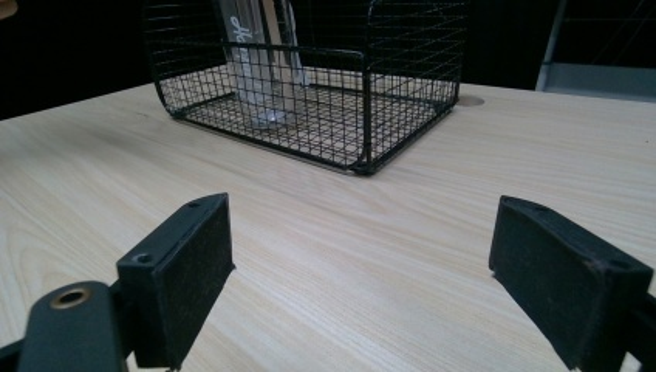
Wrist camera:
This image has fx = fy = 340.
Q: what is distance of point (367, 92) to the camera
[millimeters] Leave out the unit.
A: 245
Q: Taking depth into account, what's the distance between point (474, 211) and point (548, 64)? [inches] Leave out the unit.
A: 80.8
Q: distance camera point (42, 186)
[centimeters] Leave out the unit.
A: 31.9
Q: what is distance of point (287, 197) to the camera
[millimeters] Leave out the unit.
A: 269
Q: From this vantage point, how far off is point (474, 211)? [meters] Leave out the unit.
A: 0.236
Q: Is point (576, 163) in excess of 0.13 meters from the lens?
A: Yes
